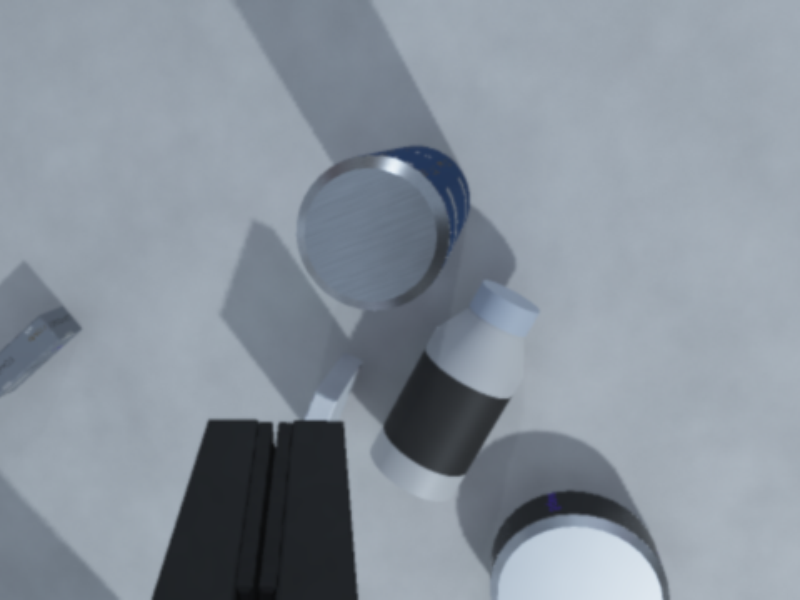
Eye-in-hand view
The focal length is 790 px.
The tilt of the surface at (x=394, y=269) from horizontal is 0°.
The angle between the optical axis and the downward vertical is 15°.
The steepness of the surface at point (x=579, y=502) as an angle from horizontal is 90°.
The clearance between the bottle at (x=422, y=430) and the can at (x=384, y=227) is 2.3 centimetres.
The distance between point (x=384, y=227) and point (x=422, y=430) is 13.8 centimetres.
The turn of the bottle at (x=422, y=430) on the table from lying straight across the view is 63°.
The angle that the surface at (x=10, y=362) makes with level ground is 0°.
